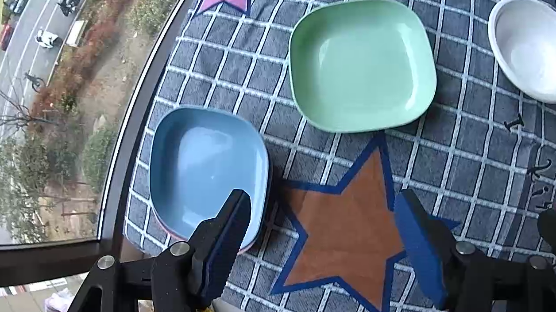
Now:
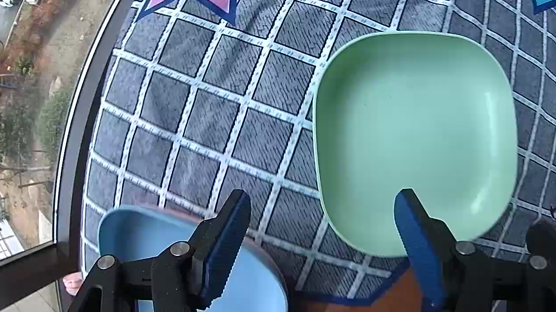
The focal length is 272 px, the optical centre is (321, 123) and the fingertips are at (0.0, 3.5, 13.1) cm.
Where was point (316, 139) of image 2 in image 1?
[293, 66]
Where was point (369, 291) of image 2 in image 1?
[337, 179]
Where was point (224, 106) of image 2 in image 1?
[243, 60]
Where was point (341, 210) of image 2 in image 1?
[312, 111]
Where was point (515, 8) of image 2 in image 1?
out of view
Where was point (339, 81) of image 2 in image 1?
[308, 37]
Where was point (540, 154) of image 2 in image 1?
[480, 77]
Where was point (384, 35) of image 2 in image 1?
[330, 6]
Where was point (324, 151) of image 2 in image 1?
[300, 76]
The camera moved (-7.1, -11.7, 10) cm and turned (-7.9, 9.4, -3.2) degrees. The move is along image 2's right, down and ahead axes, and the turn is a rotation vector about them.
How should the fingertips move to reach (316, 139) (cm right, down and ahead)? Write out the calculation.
Match in image 1: (293, 66)
Lens distortion: small
Corrected for the turn = (293, 66) rotated by (7.9, -9.4, 3.2) degrees = (249, 20)
Disparity in y = 20 - 139 = -119 px
Pixels from centre = 20 - 123 = -103 px
Depth = (focal length * move down - pixels from centre * move ahead) / disparity = (272 * (-11.7) - (-103) * 10) / (-119) = (-3182.4 - (-1030)) / (-119) = -2152.4 / (-119) = 18.1 cm
Right of the camera = (x - centre x) * depth / focal length = (316 - 321) * 18.1 / 272 = -0.3 cm
Down from the camera = (y - centre y) * depth / focal length = (139 - 123) * 18.1 / 272 = 1.1 cm
From the fingertips = (right, down, depth) - fingertips = (-0.3, 1.1, 18.1) - (0.0, 3.5, 13.1) = (-0.3, -2.4, 5.0) cm
Between the fingers? no
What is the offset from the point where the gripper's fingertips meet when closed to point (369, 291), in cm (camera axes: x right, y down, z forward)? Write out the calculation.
Match in image 1: (337, 179)
Lens distortion: too large to triangulate
Depth ~ 18.9 cm
Right of the camera ~ 3.9 cm
Down from the camera ~ 13.7 cm
From the fingertips = (right, down, depth) - fingertips = (3.9, 13.7, 18.9) - (0.0, 3.5, 13.1) = (3.9, 10.2, 5.8) cm
Between the fingers? no
